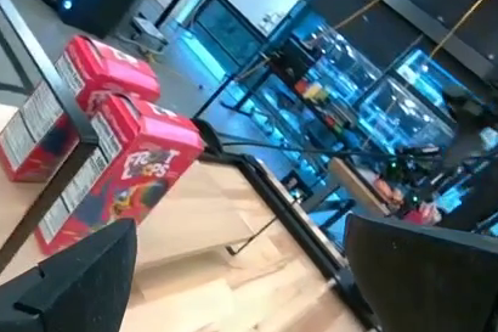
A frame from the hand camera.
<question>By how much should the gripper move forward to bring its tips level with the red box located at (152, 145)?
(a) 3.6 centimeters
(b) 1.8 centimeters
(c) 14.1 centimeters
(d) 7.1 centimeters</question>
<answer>c</answer>
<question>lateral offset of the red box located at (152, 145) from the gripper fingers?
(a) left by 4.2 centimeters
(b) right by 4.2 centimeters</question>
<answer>a</answer>
